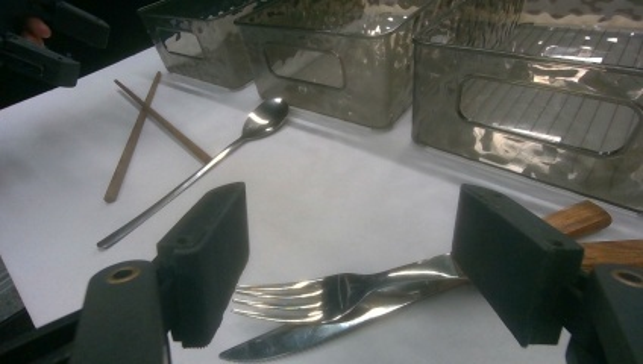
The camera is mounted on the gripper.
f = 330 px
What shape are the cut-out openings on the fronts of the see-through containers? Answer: rounded rectangles
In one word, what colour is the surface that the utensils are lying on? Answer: white
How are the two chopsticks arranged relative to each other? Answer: They are crossed over each other.
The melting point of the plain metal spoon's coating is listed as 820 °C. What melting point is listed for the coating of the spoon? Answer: 820 °C
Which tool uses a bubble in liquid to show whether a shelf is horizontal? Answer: a spirit level
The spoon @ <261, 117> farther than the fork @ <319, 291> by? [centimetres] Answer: ~12.1 centimeters.
